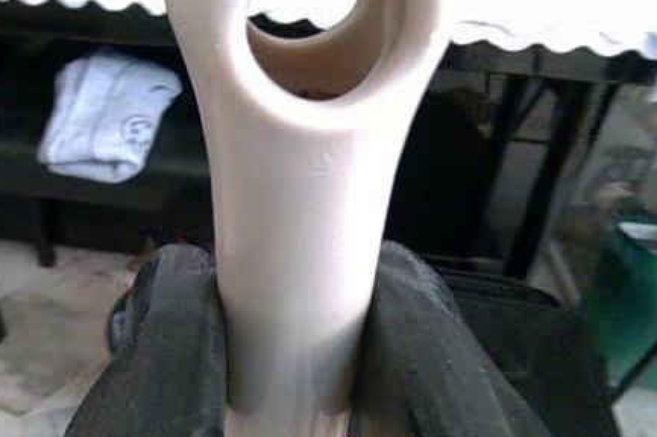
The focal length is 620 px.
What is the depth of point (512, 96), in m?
1.046
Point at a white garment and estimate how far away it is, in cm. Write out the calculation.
Pixel: (111, 99)
Opposite edges: (55, 101), (155, 134)
Size in the image = √((155 − 55)² + (134 − 101)²) = 105 px
True size ≈ 15.1 cm
Distance from the camera = focal length × true size ÷ size in the image = 620 × 15.1 ÷ 105 = 89.2 cm
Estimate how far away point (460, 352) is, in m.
0.068
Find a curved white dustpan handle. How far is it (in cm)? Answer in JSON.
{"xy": [304, 167], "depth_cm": 6.3}
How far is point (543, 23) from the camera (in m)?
0.761
